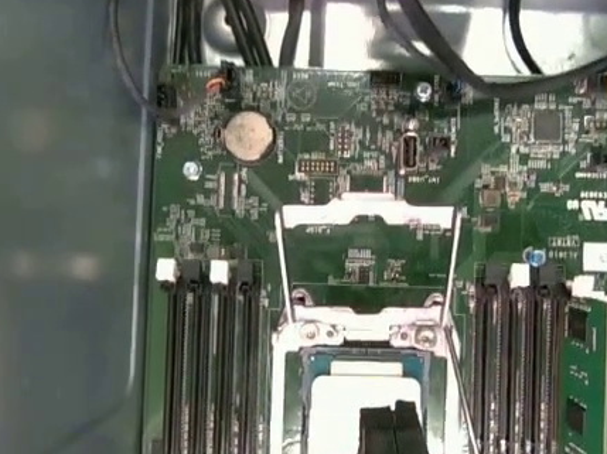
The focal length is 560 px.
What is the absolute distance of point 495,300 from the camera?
8.64 inches

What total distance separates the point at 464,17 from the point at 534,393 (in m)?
0.16

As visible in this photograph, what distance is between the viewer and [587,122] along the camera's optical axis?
220mm

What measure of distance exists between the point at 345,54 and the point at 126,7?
0.297ft

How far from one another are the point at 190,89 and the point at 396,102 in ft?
0.28

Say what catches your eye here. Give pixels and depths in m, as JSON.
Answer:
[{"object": "cpu cover", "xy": [368, 205], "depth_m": 0.226}]

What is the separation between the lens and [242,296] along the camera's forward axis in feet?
0.75

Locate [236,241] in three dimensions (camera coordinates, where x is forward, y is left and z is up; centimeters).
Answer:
(23.5, 2.7, -0.6)

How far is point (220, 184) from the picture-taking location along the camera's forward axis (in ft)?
0.77

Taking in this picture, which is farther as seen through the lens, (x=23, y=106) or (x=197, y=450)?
(x=197, y=450)

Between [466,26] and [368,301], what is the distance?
0.13 meters

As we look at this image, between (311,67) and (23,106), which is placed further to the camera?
(311,67)

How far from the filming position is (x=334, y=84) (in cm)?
23.1

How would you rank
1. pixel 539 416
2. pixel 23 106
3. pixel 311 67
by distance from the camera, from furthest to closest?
pixel 311 67
pixel 539 416
pixel 23 106

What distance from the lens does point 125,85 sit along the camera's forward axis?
0.21 m

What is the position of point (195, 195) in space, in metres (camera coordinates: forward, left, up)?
(0.237, 0.044, 0.013)

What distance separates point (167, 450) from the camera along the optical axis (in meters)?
0.24

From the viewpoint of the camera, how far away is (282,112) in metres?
0.23
